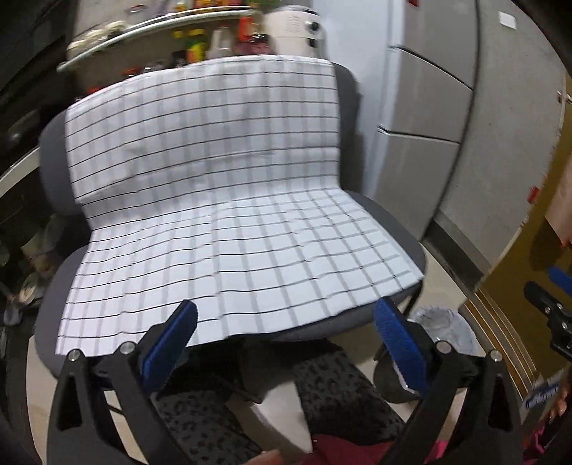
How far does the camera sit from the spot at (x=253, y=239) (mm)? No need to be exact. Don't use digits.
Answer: Four hundred nine millimetres.
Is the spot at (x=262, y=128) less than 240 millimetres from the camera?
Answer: No.
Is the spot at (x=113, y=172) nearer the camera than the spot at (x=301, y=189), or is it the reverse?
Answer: The spot at (x=113, y=172).
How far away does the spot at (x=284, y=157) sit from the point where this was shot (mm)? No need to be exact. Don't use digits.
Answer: Five hundred nine millimetres.
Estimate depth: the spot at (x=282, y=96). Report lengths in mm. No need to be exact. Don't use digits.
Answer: Four hundred thirty-five millimetres.
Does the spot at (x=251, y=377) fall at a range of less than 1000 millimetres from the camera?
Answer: Yes.
